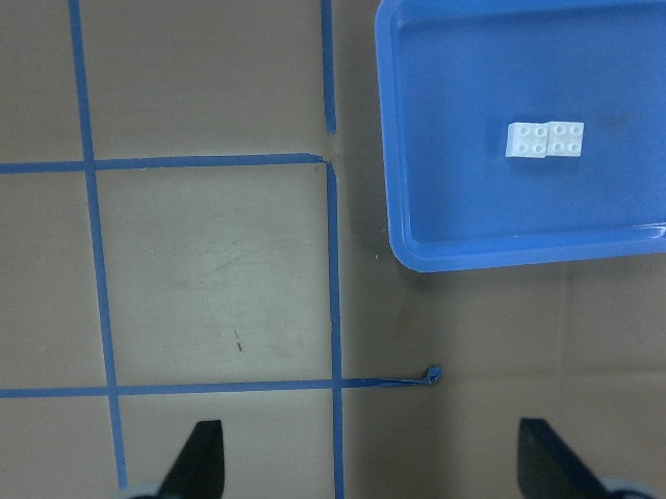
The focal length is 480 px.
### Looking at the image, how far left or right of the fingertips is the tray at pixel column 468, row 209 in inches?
right: 4.7

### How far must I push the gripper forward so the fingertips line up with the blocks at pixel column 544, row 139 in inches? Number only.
12.6

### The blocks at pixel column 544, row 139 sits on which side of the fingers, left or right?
right

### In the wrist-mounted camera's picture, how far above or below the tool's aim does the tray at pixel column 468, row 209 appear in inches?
up: 2.5

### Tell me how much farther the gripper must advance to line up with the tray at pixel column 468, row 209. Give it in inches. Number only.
13.4

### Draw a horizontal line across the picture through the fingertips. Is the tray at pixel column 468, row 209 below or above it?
above

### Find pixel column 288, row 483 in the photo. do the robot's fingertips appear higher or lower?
higher

